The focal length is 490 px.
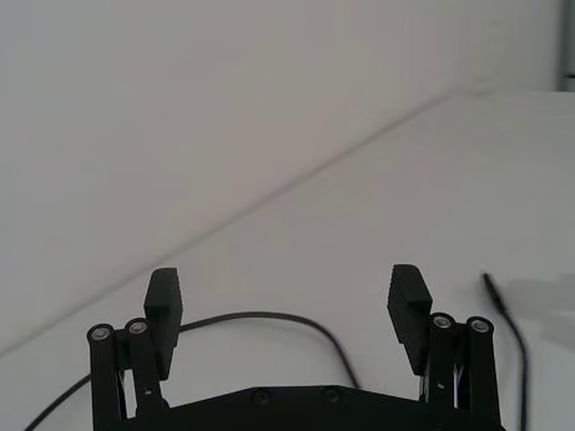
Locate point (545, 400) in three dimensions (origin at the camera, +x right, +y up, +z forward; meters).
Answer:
(0.145, -0.104, 0.276)

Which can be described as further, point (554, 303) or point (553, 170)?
point (553, 170)

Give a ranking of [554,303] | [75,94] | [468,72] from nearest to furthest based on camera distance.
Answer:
[554,303] → [75,94] → [468,72]

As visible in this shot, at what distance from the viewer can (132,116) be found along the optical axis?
436 mm

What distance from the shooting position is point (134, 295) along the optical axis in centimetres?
46.2

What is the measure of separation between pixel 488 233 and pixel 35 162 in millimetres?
383

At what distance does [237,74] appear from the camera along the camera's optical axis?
50.5 centimetres

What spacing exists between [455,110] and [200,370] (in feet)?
1.788

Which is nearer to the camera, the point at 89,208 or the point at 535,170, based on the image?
the point at 89,208

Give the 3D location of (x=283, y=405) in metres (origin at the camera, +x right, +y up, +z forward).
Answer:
(-0.001, -0.044, 0.111)

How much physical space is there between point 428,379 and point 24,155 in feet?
1.176

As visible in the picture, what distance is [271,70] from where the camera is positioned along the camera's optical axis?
53.6cm

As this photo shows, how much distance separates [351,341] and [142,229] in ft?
0.764

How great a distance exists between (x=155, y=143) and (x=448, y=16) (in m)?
0.507

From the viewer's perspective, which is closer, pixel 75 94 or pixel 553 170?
pixel 75 94

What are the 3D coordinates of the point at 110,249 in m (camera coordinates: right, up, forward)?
(-0.166, -0.032, 0.451)

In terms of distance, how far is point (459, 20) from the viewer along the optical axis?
0.760m

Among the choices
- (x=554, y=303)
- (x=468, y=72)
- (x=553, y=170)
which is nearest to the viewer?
(x=554, y=303)

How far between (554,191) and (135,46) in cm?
40.2

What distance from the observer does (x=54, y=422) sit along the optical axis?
0.339 metres

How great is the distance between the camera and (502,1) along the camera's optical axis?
827 mm

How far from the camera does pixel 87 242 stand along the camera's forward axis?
43.4 cm

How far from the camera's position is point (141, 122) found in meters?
0.443
